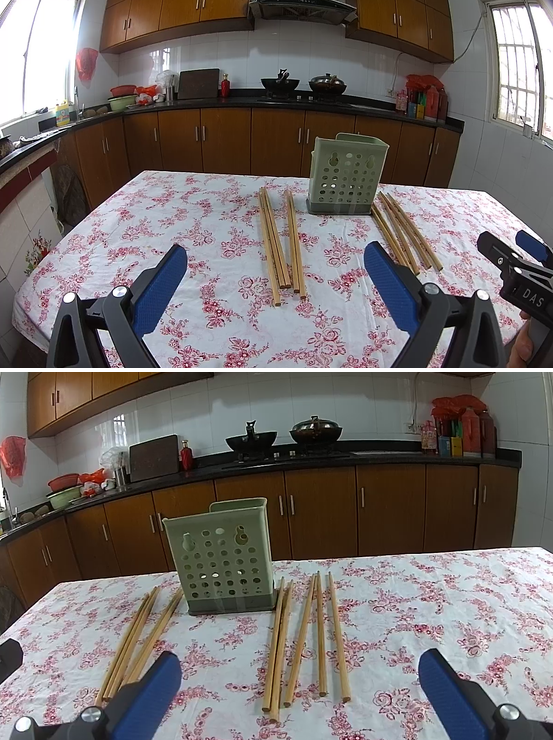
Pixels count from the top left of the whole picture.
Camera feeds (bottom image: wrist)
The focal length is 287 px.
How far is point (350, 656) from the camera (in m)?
0.284
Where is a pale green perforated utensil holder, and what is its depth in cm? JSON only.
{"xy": [222, 556], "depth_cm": 34.4}
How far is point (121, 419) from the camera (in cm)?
164.9
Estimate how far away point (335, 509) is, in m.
1.479
